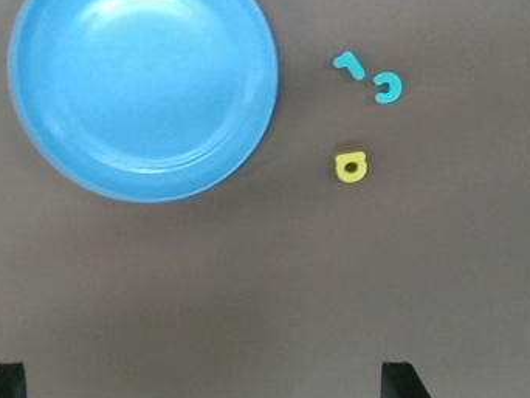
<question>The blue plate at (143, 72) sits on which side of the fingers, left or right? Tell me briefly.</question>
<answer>Left for the blue plate at (143, 72).</answer>
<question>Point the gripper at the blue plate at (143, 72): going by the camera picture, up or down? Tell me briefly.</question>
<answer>Up, toward the blue plate at (143, 72).</answer>
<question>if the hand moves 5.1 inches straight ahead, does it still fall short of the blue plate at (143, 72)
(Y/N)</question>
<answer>Y.</answer>
